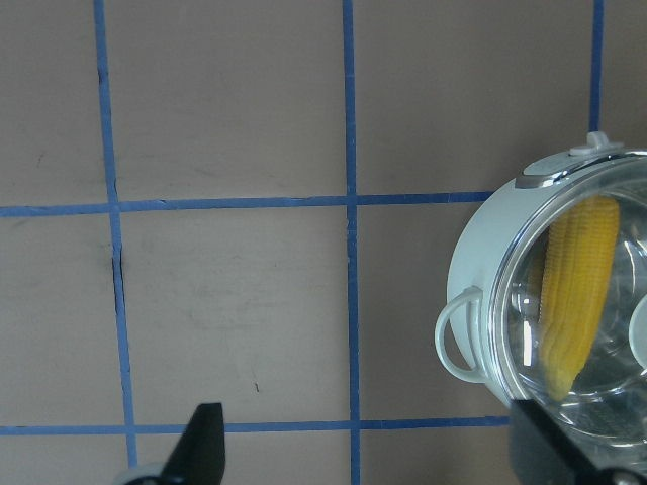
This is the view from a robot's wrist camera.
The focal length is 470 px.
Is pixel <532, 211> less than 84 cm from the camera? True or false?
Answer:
True
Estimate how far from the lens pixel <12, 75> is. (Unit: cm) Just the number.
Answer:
45.7
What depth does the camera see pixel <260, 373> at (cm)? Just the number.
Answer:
49.0
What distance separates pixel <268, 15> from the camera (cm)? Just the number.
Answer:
45.0
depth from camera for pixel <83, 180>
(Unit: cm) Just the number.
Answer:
46.9
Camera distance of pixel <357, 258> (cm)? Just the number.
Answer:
47.6
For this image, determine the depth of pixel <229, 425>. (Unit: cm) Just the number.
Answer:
49.7
